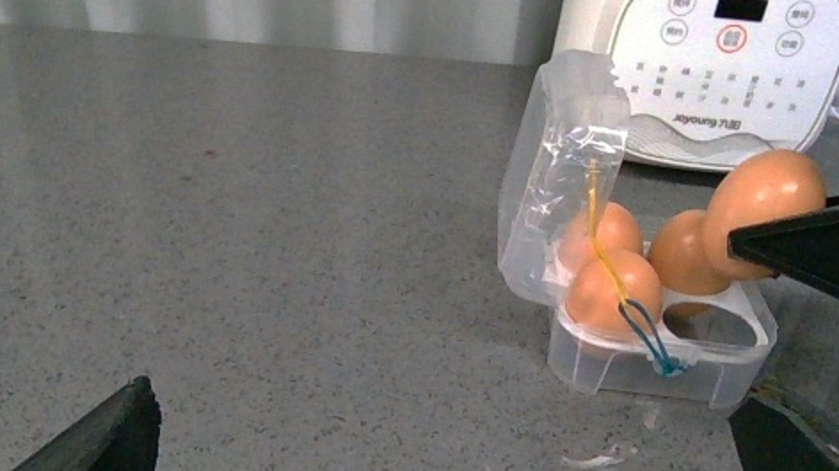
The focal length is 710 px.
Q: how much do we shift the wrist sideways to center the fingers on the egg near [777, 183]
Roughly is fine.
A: From here, 15 cm to the right.
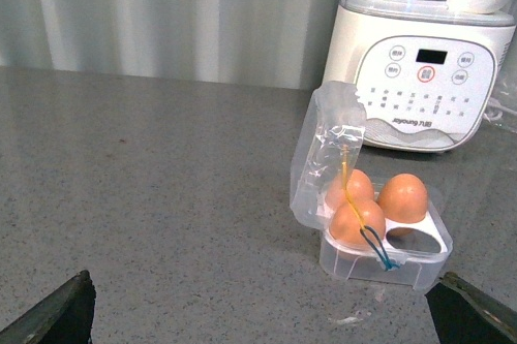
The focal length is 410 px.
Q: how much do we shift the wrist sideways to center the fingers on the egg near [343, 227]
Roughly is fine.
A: From here, 8 cm to the right.
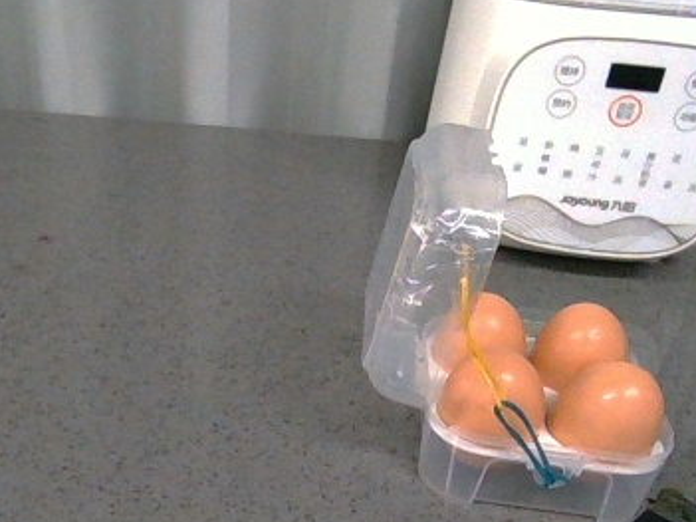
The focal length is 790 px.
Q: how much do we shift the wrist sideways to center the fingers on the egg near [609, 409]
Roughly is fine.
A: From here, 14 cm to the right.
